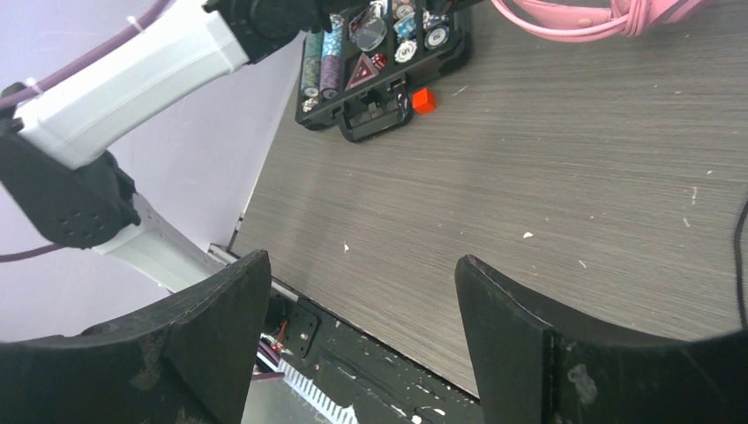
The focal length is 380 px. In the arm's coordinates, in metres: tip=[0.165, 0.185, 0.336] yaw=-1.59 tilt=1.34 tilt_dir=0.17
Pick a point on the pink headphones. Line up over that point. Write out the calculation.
Pink headphones: at (575, 24)
Going straight down, the gripper lands at: (564, 331)
Gap right in the image: about 0.085 m
Gap up in the image: about 0.257 m
Image right, in the arm's axes = (cos(yaw), sin(yaw)) = (cos(-1.59), sin(-1.59)) = (-0.019, -1.000)
Image up, in the arm's axes = (-sin(yaw), cos(yaw)) = (1.000, -0.019)
Move = gap right * image right + gap up * image up = 0.085 * (-0.019, -1.000) + 0.257 * (1.000, -0.019) = (0.255, -0.090) m
Target = tip + move = (0.165, 0.185) + (0.255, -0.090) = (0.420, 0.095) m
Length of the move = sqrt(0.255^2 + (-0.090)^2) = 0.270 m
Lined up before moving (within 0.02 m)? 0.270 >= 0.02, so no
